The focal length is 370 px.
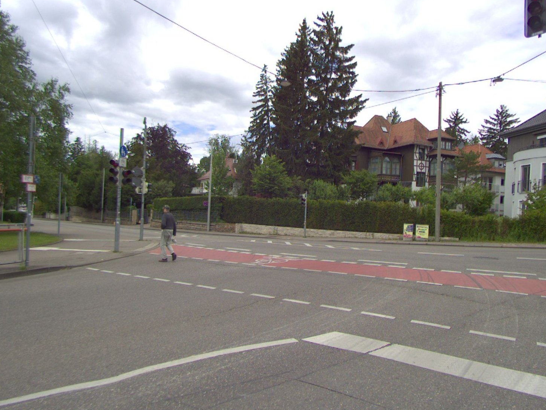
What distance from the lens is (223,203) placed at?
114 ft

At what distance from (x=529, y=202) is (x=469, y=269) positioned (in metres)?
24.3

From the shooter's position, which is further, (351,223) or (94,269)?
(351,223)

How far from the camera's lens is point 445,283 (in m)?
7.59

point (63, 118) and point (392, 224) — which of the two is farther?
point (392, 224)

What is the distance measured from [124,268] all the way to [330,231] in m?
20.8

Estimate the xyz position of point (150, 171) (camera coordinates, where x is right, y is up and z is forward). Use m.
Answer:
(-18.39, 4.89, 55.26)

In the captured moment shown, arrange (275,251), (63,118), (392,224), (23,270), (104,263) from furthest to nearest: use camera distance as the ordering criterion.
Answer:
1. (392,224)
2. (63,118)
3. (275,251)
4. (104,263)
5. (23,270)

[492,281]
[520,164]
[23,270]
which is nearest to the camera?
[492,281]

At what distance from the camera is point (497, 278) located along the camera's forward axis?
8.29m

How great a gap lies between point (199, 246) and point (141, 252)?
261cm

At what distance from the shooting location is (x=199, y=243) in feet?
52.5

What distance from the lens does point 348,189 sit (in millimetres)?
36566

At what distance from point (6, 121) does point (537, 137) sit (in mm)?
42288

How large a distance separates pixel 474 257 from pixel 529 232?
14957 mm

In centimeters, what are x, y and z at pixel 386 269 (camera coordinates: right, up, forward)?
(285, -155, 927)

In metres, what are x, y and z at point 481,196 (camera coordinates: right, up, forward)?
(21.21, 0.82, 37.69)

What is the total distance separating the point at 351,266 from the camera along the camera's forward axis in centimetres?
979

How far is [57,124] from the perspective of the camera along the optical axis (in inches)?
820

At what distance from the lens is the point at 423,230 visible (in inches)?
964

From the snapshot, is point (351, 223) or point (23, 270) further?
point (351, 223)

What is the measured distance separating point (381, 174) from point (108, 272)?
47523 millimetres

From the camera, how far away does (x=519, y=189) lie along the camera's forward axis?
33.6 metres
